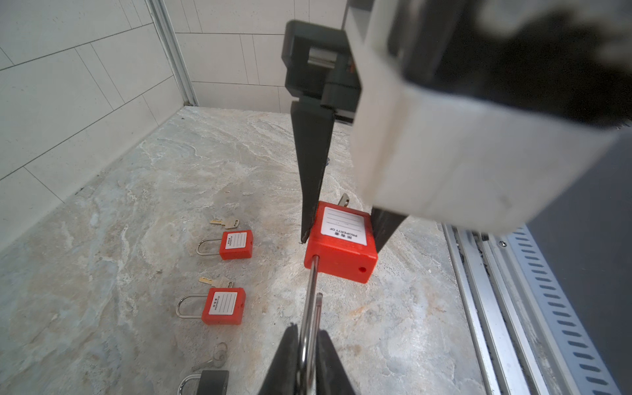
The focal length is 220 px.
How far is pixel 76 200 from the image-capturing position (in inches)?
17.41

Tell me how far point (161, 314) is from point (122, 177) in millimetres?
344

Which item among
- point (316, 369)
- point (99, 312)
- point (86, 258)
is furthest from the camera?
point (86, 258)

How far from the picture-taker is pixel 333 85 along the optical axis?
0.312 ft

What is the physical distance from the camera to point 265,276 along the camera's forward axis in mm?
327

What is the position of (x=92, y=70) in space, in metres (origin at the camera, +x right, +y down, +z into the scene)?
(-0.467, -0.289, 0.488)

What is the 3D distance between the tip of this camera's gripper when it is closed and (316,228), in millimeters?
51

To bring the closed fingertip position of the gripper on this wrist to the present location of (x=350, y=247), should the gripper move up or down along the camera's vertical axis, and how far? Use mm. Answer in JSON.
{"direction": "up", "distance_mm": 32}

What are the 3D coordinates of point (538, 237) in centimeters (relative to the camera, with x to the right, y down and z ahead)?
(37.7, 4.2, 35.5)

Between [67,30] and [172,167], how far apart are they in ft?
0.986

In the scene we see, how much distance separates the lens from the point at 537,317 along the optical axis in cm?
27.8

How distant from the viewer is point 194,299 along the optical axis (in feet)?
1.008

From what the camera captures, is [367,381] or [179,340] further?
[179,340]

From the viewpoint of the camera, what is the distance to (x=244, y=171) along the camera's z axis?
1.608ft

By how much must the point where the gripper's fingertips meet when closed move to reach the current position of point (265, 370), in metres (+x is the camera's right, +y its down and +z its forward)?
(-0.044, 0.120, 0.158)

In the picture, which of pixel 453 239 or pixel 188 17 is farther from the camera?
pixel 188 17

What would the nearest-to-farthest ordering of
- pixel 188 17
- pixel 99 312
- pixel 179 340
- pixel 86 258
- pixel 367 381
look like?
pixel 367 381 < pixel 179 340 < pixel 99 312 < pixel 86 258 < pixel 188 17

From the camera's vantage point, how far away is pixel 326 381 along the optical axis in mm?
64

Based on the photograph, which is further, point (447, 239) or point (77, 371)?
point (447, 239)

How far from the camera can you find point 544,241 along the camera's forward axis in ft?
1.148

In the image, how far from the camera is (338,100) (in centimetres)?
9.6

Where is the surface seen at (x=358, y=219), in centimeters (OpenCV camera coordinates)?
(3.3, 0.6, 13.7)

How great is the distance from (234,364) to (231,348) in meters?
0.018

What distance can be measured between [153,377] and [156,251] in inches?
6.82

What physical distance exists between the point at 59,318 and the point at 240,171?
1.128ft

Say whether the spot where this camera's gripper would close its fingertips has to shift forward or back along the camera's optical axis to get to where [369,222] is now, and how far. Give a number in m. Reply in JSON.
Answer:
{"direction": "forward", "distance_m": 0.043}

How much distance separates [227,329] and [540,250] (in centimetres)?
47.3
